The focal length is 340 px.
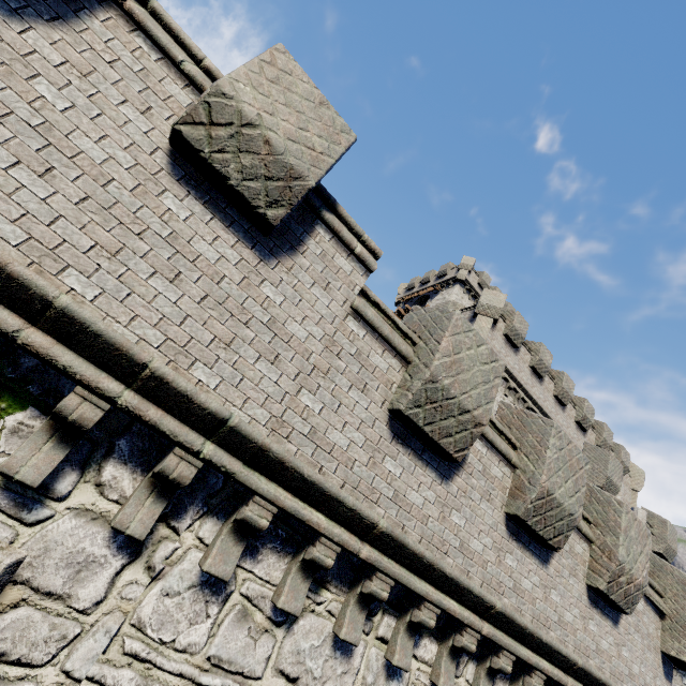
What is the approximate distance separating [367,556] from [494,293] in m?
18.8

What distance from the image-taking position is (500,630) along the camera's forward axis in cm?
546

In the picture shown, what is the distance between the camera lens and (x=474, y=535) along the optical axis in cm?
525

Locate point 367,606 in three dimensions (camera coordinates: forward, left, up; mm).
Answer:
(4461, -314, -3422)

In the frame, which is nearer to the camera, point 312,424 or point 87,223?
point 87,223

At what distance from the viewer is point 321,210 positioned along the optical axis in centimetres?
449

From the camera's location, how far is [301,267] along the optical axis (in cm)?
429

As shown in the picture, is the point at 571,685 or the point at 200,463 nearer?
the point at 200,463

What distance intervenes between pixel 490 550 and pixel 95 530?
534 centimetres

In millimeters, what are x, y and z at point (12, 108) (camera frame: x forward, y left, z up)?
(2943, 2838, 2010)

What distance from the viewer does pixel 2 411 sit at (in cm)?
297

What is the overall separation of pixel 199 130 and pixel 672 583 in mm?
13855

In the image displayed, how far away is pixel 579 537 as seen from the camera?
6891 mm

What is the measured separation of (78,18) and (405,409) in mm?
5406

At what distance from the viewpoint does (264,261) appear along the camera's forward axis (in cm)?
402

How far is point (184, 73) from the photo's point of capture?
3.80 meters

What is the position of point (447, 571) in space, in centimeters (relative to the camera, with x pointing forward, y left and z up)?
(475, -145, -317)

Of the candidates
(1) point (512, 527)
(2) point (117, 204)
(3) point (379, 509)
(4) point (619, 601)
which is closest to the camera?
(2) point (117, 204)

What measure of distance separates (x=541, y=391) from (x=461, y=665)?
19287 mm

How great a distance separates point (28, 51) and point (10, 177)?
49.0 inches

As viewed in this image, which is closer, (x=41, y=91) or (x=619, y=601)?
(x=41, y=91)

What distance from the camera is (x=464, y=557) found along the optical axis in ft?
16.6

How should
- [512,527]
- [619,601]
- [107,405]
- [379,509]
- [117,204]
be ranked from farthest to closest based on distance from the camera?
[619,601], [512,527], [379,509], [117,204], [107,405]
